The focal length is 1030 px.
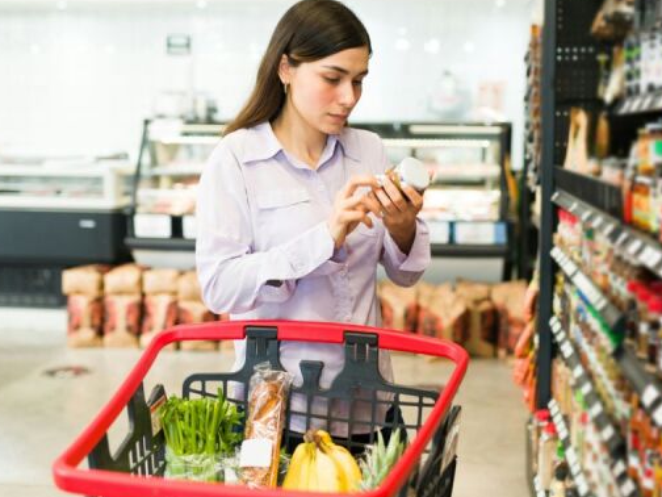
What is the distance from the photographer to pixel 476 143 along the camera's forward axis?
696cm

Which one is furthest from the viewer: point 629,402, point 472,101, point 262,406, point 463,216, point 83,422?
point 472,101

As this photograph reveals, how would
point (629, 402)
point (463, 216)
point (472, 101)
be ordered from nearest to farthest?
point (629, 402), point (463, 216), point (472, 101)

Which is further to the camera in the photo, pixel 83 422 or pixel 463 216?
pixel 463 216

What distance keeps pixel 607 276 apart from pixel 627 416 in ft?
1.52

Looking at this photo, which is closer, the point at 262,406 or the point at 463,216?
the point at 262,406

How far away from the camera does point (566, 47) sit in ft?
12.7

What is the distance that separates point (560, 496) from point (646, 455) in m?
1.21

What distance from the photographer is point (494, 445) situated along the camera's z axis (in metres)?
4.91

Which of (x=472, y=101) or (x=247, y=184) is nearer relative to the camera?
(x=247, y=184)

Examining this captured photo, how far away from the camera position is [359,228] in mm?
2427

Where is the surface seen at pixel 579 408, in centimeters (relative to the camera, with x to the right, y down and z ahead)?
(78, 50, 320)

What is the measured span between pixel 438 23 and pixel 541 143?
15.3 ft

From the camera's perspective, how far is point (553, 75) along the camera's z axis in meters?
3.83

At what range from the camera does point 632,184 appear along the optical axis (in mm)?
2500

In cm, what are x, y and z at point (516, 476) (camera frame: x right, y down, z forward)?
(82, 100, 449)

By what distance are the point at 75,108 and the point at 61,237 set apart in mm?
2025

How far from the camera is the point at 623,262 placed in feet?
8.64

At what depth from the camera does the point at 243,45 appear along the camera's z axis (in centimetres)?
869

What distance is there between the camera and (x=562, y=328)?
12.4 feet

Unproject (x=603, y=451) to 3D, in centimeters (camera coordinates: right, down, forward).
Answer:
(72, 53, 269)

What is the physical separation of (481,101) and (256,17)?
79.3 inches

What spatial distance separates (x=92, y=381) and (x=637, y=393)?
4368 millimetres
